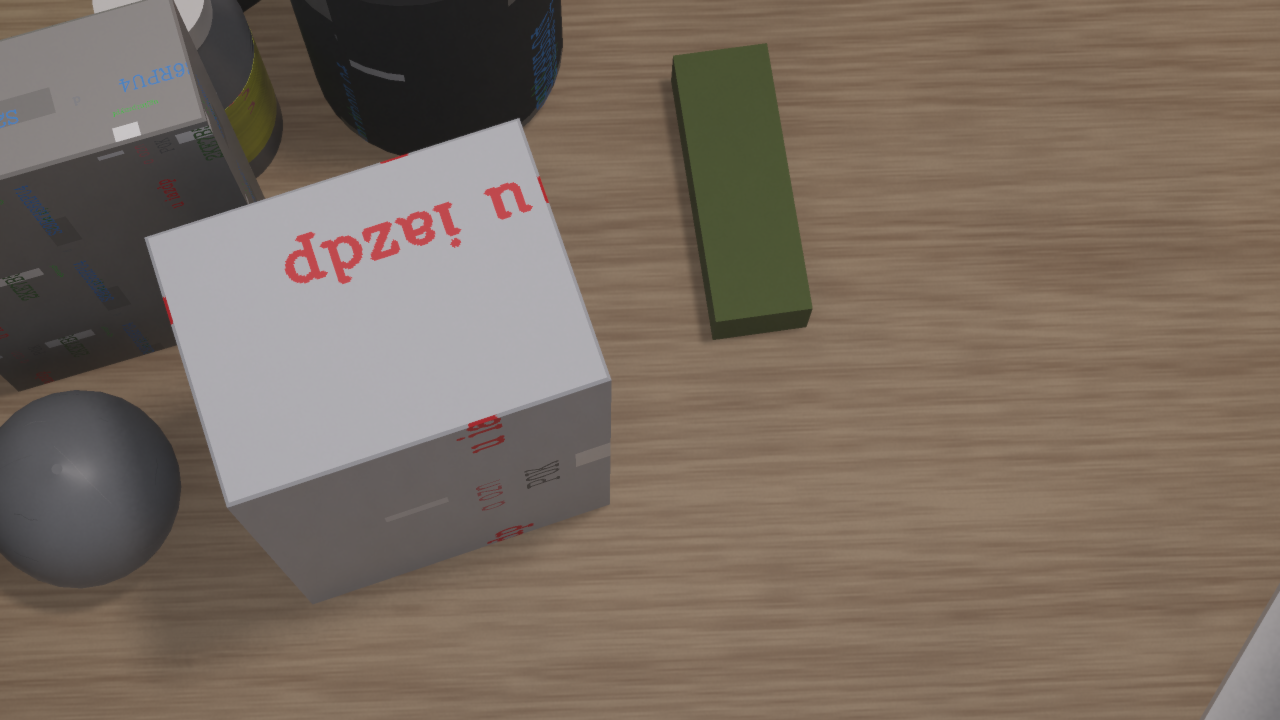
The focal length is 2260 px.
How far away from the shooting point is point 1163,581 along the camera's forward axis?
67.6cm

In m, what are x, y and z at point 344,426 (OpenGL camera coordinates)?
(-0.068, -0.015, -0.522)

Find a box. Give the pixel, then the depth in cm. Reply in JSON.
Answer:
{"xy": [392, 362], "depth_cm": 52.6}

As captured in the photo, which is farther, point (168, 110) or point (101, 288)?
point (101, 288)

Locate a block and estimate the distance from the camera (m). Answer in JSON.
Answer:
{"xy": [740, 192], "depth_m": 0.682}

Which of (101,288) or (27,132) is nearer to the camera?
(27,132)

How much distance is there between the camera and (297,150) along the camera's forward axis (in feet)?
2.314

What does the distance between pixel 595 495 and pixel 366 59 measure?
141mm

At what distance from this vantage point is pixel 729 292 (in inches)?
26.53

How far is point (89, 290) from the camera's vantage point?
2.027ft

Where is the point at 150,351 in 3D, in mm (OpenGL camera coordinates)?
(-148, 3, -686)

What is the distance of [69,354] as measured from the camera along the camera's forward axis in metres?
0.665

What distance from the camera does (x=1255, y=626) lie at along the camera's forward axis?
671 mm

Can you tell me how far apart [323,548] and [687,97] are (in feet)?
0.612

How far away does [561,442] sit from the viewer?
0.572 m

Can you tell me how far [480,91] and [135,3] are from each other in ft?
0.448

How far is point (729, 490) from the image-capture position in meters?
0.681

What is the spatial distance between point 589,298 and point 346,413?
7.20 inches

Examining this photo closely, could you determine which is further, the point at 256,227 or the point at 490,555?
the point at 490,555
